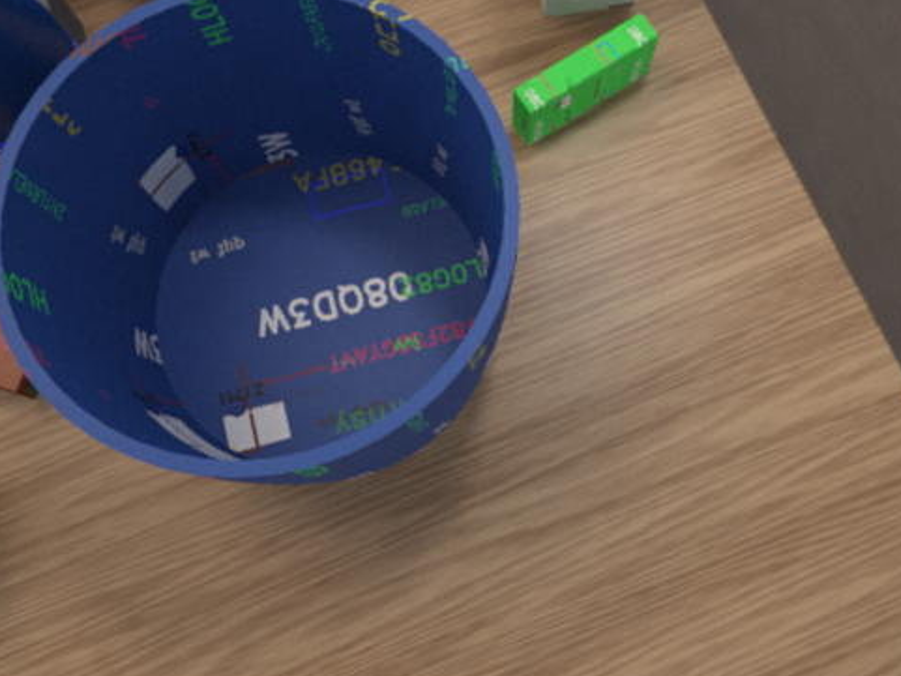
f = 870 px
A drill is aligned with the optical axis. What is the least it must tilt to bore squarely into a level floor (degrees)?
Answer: 14
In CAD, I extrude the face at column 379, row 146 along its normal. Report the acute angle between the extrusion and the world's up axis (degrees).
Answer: 84
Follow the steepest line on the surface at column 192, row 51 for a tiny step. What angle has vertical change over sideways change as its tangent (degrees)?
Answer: 88
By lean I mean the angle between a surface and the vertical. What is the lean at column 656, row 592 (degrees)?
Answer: 90
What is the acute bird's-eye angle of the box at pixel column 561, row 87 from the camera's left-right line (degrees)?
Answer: 33
